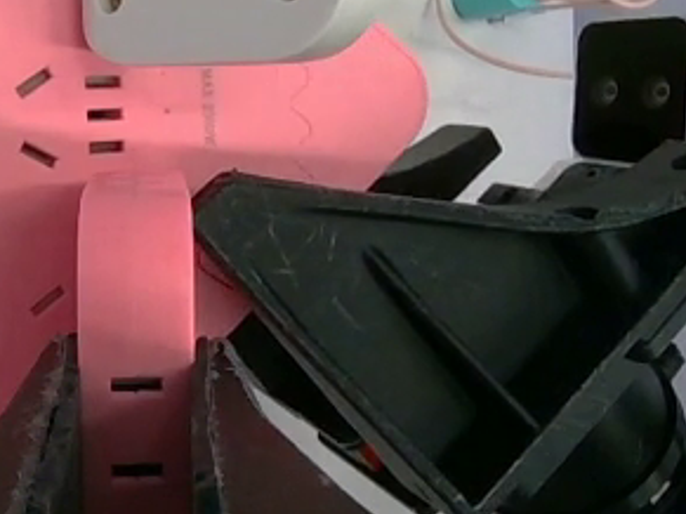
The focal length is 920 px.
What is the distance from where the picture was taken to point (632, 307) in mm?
199

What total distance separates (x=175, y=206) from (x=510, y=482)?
0.299 feet

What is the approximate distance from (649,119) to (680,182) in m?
0.07

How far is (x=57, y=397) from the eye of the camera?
0.379 ft

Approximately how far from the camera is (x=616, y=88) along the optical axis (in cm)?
27.7

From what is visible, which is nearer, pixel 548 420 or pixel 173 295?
pixel 173 295

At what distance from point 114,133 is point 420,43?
29.8 cm

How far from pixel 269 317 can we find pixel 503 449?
0.06m

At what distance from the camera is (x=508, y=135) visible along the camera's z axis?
1.798 feet

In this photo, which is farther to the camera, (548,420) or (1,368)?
(548,420)

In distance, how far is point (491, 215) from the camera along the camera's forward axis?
187 mm

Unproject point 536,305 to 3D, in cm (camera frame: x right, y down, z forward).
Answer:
(3.9, 1.0, 19.8)

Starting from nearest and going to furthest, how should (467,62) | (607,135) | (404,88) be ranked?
(404,88) → (607,135) → (467,62)

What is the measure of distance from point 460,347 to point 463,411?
0.01 meters

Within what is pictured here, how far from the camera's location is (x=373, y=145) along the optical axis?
0.721ft

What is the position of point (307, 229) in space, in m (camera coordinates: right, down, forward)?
(-0.007, -0.005, 0.172)

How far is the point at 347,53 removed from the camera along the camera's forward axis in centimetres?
21.1

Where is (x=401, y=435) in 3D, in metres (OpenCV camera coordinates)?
(0.011, 0.034, 0.180)

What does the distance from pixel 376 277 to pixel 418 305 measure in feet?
0.03

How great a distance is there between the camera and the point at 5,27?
0.509ft

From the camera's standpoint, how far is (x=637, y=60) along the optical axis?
271 millimetres

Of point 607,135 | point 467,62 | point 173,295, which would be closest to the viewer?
point 173,295
